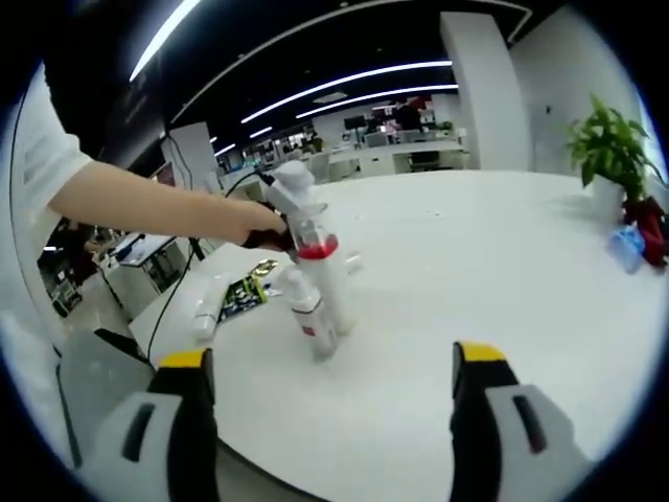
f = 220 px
the depth at the point at (259, 326)? A rough figure will do. Write numbers in words.
=> one foot
i need the depth for the point at (401, 187)
A rough figure will do. Write numbers in words.
=> three feet
Need depth of the point at (332, 90) from the camera. A rough figure will do. Write numbers in words.
=> fifteen feet
What's the z-distance of the point at (252, 132) from the camera? A rough figure will do. Write numbers in words.
=> sixteen feet
So how far away from us is the point at (182, 109) in this picture? A rough figure will do. Write numbers in words.
=> nine feet
At what distance from the camera does the point at (401, 133) appear? A rough figure will do. Write numbers in words.
=> eleven feet
